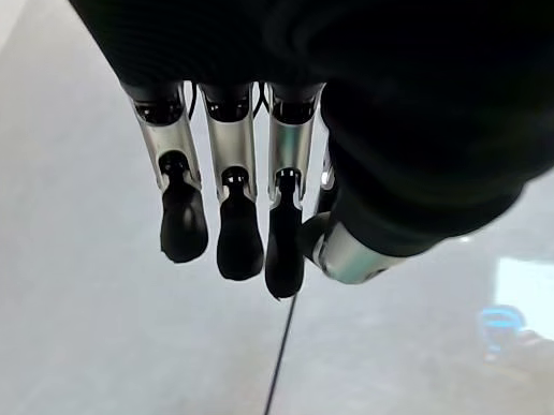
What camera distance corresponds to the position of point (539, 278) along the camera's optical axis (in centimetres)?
41.6

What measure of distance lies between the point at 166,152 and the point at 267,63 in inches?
3.07

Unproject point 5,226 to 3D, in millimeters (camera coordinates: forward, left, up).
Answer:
(710, 585, -42)

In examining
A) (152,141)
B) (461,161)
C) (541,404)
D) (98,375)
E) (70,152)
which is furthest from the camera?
(70,152)

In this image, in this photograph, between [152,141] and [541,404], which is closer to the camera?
[152,141]

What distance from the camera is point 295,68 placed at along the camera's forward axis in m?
0.07

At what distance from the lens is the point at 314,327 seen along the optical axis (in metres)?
0.46

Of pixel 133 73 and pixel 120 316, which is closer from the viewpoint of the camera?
pixel 133 73

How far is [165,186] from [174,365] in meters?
0.45

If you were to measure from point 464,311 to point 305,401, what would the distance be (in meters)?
0.23

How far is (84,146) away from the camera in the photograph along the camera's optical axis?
73.2 cm

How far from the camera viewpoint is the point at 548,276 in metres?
0.41

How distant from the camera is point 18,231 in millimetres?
693

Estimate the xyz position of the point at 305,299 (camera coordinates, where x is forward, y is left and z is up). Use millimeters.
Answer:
(479, -41, -134)

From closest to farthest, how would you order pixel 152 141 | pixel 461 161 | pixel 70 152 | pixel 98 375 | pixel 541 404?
pixel 461 161 < pixel 152 141 < pixel 541 404 < pixel 98 375 < pixel 70 152

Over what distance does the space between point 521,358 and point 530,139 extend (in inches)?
18.03

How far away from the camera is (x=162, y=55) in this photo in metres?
0.06

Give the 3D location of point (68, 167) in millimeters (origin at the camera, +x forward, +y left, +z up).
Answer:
(722, 451, 85)

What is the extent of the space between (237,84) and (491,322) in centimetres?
46.4

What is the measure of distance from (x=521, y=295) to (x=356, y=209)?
465 mm

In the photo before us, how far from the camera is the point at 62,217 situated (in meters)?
0.67

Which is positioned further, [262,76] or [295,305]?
[295,305]

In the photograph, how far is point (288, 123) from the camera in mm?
128
